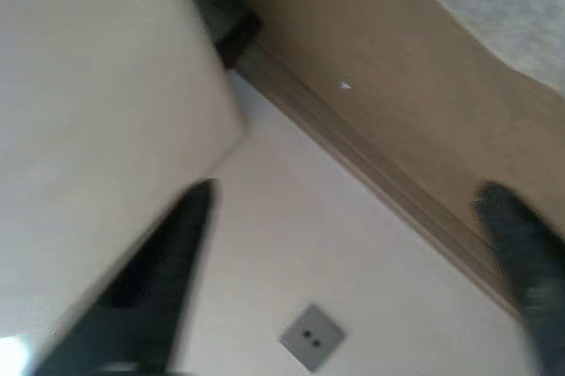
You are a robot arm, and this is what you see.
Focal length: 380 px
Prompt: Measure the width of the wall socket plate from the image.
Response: Around 9 cm

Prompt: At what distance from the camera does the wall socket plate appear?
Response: Around 68 cm

